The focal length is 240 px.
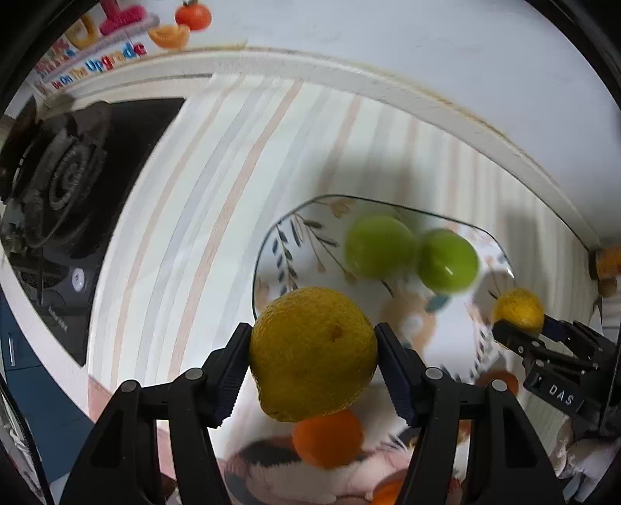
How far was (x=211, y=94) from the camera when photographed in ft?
0.804

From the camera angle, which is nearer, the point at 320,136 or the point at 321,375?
the point at 321,375

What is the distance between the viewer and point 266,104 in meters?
0.245

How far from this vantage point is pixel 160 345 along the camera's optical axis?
0.663 ft

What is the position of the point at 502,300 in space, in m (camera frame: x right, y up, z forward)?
(0.165, -0.032, 0.157)

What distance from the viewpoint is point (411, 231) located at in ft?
0.691

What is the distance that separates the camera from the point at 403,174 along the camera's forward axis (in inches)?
9.40

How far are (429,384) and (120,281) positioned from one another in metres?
0.297

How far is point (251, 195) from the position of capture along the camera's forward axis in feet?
0.747

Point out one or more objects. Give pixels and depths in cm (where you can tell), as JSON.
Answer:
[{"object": "yellow lemon", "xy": [310, 349], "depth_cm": 8.6}, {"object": "striped counter", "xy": [217, 163], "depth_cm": 23.1}, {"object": "floral plate", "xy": [287, 248], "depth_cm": 20.5}, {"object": "black gas stove", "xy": [65, 182]}]

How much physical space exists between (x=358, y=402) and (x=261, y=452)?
119 mm

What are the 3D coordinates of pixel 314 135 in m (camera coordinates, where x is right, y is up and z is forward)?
(0.002, 0.144, 0.241)

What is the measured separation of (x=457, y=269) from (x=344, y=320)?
0.432 ft

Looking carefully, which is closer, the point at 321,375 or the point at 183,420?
the point at 183,420

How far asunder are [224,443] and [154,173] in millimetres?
319

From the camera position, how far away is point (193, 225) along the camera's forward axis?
221 millimetres

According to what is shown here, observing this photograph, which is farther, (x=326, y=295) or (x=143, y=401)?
(x=326, y=295)

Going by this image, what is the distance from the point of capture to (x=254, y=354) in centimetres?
9.5
